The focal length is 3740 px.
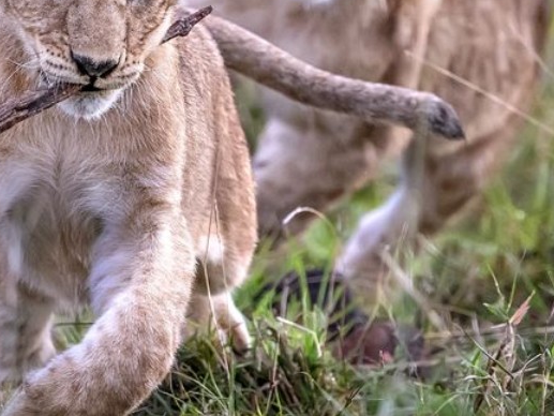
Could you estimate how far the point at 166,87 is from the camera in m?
8.08

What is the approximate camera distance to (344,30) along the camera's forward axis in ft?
40.2

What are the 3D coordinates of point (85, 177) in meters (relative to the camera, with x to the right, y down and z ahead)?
(-0.40, -0.06, 7.87)

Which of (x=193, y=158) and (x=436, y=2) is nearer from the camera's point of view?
(x=193, y=158)

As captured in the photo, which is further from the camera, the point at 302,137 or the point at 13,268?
the point at 302,137

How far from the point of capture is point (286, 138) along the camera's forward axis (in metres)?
12.1

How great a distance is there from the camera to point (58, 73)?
7.24 meters

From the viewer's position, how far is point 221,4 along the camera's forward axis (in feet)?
40.6

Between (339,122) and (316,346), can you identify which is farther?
(339,122)

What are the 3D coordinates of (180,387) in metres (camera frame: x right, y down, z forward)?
(-0.21, 0.40, 8.28)

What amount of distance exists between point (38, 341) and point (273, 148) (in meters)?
3.49

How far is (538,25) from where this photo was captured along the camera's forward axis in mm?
13835

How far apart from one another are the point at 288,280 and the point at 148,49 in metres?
2.87

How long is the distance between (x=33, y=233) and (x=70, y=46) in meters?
0.94

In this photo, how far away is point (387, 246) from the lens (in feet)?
34.1

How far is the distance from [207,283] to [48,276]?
0.36 meters

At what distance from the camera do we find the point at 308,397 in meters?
8.39

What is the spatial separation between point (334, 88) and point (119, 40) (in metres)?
1.41

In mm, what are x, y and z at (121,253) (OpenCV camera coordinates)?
(-326, 96, 7853)

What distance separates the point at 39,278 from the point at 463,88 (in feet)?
15.9

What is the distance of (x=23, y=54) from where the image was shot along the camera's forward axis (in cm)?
781
